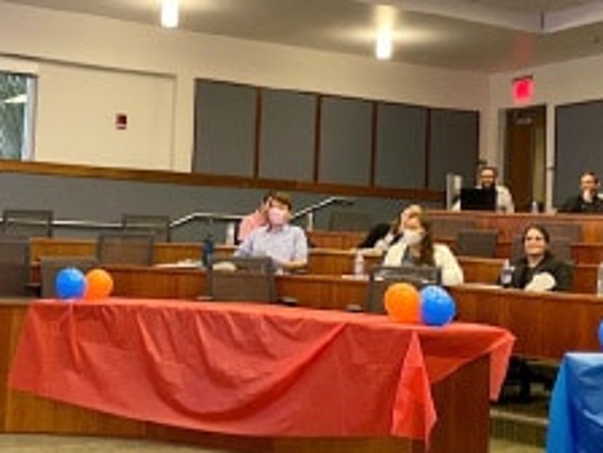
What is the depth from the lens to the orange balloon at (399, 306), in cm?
445.3
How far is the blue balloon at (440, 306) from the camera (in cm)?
428.1
